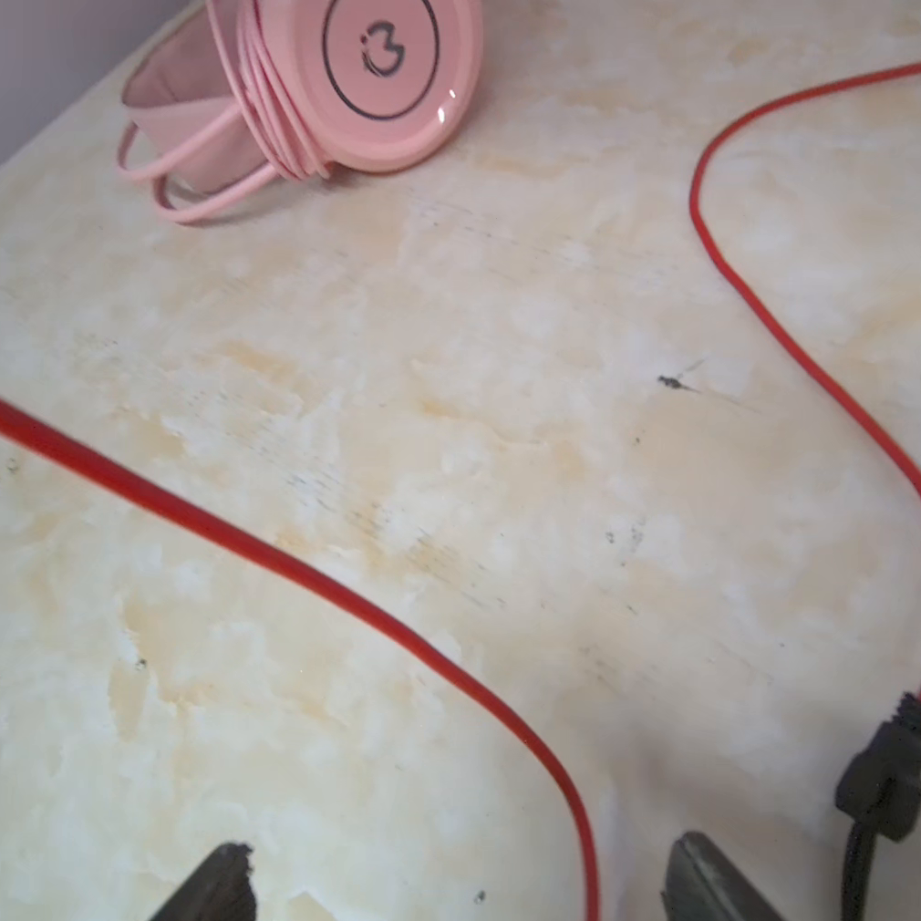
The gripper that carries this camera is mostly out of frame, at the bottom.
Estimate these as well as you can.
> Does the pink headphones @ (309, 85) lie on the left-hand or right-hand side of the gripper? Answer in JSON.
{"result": "left"}
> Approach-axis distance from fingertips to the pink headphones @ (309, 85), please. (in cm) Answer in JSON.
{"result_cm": 25.9}
